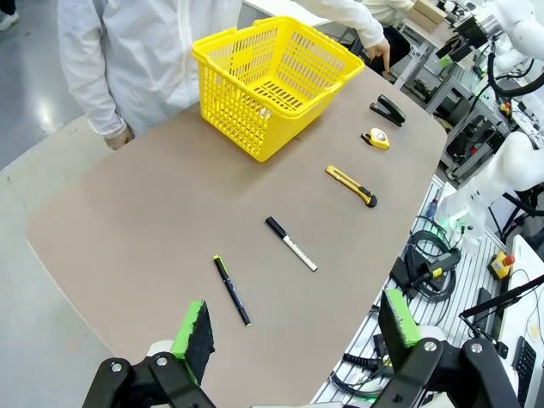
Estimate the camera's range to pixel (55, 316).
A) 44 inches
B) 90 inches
A
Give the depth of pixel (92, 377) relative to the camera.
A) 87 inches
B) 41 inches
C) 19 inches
B
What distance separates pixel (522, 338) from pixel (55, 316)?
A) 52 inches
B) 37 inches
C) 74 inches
C
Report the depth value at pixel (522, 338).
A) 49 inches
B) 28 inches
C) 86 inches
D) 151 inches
B
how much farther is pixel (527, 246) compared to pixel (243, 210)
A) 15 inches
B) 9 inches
A
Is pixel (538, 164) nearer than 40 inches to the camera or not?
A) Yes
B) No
A
